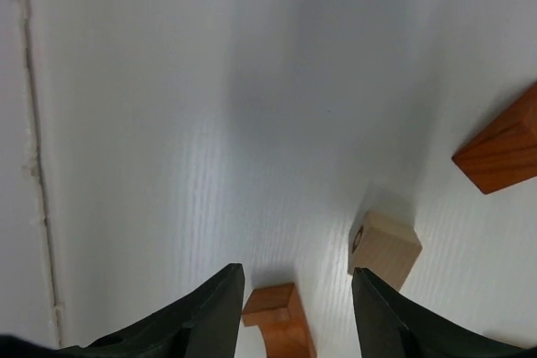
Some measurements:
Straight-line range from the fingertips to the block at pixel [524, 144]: 123 mm.
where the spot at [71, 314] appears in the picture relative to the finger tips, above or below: Below.
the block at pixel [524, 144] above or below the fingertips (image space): Above.
